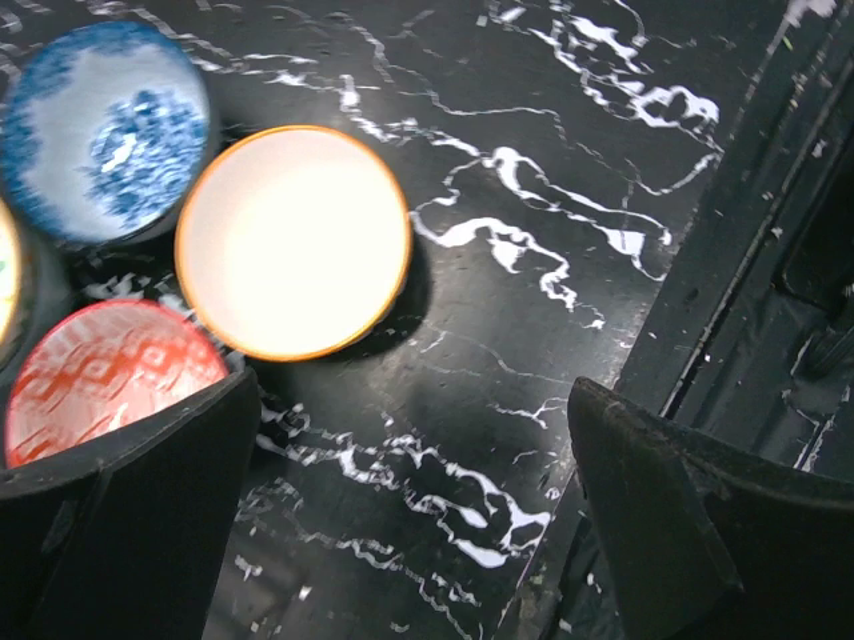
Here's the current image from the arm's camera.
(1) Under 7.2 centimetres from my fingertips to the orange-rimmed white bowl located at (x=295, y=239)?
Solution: No.
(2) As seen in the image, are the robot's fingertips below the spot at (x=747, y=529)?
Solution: No.
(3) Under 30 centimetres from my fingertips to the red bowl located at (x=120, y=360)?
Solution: Yes.
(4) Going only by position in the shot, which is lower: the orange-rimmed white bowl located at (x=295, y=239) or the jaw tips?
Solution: The jaw tips.
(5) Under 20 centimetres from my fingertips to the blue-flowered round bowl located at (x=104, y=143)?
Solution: No.
